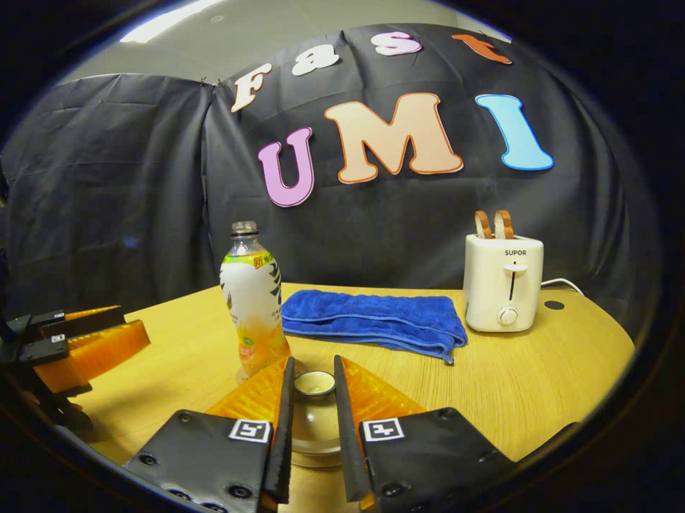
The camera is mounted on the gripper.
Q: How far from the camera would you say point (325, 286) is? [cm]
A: 76.0
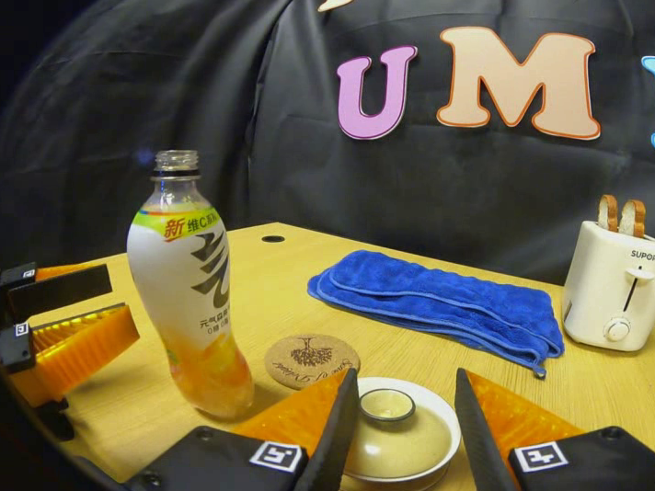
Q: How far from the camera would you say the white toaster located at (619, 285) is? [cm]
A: 21.1
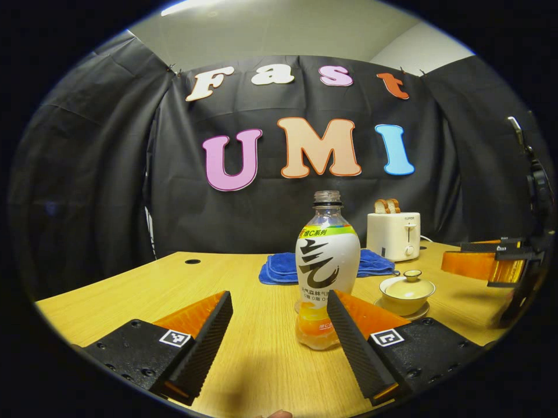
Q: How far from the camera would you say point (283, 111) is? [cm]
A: 74.7
